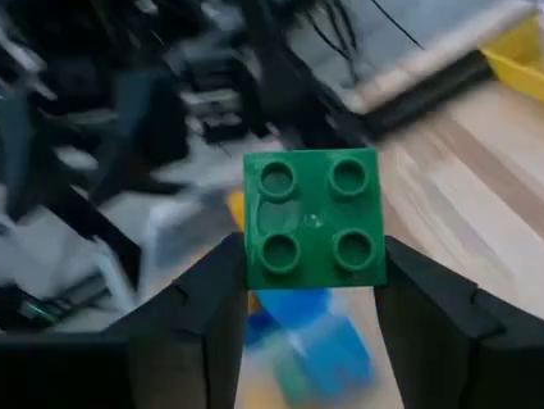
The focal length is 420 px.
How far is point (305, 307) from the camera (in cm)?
41.2
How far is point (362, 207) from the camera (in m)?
0.09
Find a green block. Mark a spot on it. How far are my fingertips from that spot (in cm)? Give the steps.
Where the fingertips would meet: pixel (313, 251), depth ≈ 10.9 cm
Green block: pixel (314, 231), depth ≈ 9.1 cm
Forward = object depth − fingertip depth = 9.1 − 10.9 = -1.8 cm
Right of the fingertips ≈ -0.2 cm
Down from the fingertips ≈ -0.7 cm
Distance = √(forward² + right² + down²) = √((-1.8)² + (-0.2)² + (-0.7)²) = 1.9 cm
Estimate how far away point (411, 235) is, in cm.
48.3
